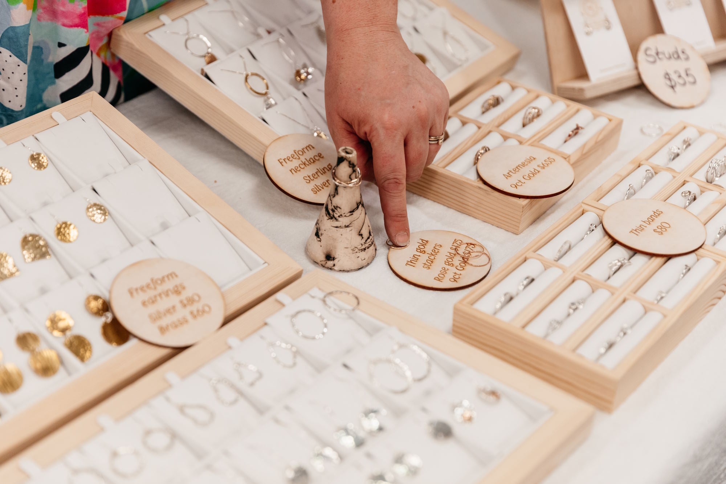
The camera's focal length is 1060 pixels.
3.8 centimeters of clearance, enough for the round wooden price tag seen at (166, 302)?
No

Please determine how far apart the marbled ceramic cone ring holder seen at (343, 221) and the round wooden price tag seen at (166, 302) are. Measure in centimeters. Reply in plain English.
The Euclidean distance from the marbled ceramic cone ring holder seen at (343, 221) to the round wooden price tag seen at (166, 302) measures 14.3 centimeters.

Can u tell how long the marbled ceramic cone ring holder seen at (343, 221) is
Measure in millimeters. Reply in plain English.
Taking its longest dimension, the marbled ceramic cone ring holder seen at (343, 221) measures about 92 millimeters.

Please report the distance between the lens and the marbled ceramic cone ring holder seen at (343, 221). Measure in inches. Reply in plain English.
The depth of the marbled ceramic cone ring holder seen at (343, 221) is 30.6 inches.

